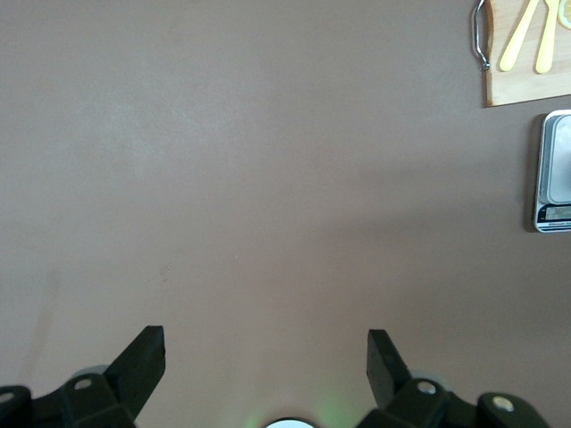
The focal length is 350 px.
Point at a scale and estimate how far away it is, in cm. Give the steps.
Pixel: (554, 174)
Edge pixels: (552, 112), (552, 232)
Size in the image = 232 − 112 = 120 px
Actual size ≈ 20.1 cm
Distance from the camera = focal length × actual size ÷ size in the image = 350 × 20.1 ÷ 120 = 58.6 cm
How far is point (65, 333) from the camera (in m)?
0.662
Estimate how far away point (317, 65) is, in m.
0.559
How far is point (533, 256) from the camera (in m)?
0.626
